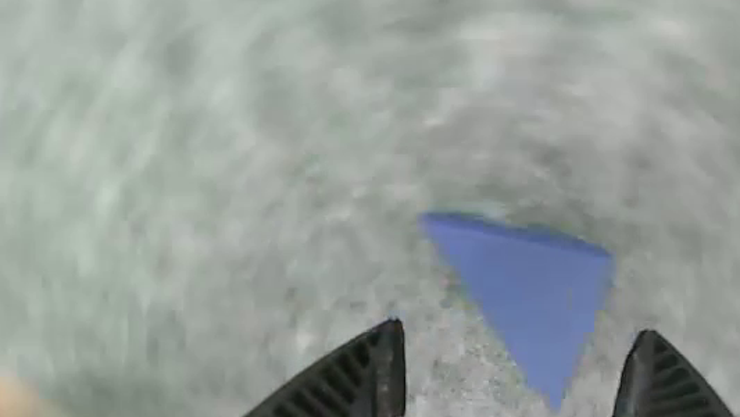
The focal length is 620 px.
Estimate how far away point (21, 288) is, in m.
0.16
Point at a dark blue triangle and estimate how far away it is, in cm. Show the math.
Position in the image: (536, 281)
Edge pixels: (485, 316), (589, 245)
Size in the image = sqrt((589 - 485)^2 + (316 - 245)^2) = 126 px
Real size ≈ 3.3 cm
Depth = focal length * real size / size in the image = 620 * 3.3 / 126 = 16.2 cm
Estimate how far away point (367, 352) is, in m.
0.12
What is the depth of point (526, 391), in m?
0.17
